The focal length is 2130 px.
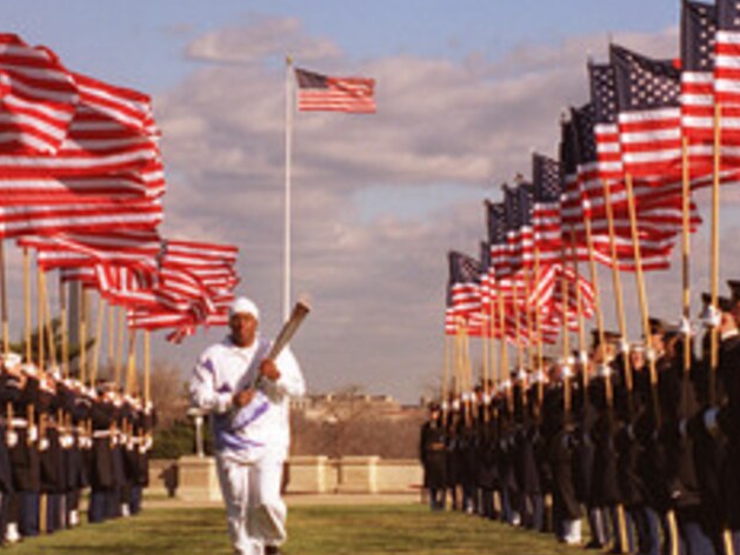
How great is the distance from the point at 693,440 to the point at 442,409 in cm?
2797

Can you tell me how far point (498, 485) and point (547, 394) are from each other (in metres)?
6.90

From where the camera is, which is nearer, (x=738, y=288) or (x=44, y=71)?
(x=738, y=288)

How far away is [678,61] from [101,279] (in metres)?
12.7

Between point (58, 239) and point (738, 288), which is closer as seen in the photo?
point (738, 288)

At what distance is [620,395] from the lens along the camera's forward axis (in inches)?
781

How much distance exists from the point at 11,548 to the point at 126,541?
7.91 ft

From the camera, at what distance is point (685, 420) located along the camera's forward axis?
1587 cm

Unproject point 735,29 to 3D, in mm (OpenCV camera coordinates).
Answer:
(2918, -1976, 17020)

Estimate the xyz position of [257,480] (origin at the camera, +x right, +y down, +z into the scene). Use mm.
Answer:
(-894, 1605, 16826)

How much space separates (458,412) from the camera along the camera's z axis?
131 feet

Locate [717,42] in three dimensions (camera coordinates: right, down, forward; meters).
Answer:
(2.78, -1.88, 17.06)

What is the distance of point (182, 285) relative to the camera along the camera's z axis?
138ft

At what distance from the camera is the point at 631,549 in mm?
21316

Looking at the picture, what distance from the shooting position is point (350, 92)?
46315 mm

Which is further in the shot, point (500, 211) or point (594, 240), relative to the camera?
point (500, 211)

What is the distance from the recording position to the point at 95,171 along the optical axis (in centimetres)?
2730

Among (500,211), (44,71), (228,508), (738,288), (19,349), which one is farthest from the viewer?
(19,349)

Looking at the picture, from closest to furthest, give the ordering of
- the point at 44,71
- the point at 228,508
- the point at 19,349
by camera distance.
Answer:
the point at 228,508, the point at 44,71, the point at 19,349

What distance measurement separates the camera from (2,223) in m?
27.3

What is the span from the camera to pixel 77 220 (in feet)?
90.5

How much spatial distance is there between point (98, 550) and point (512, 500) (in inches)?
395

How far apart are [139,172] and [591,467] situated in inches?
303
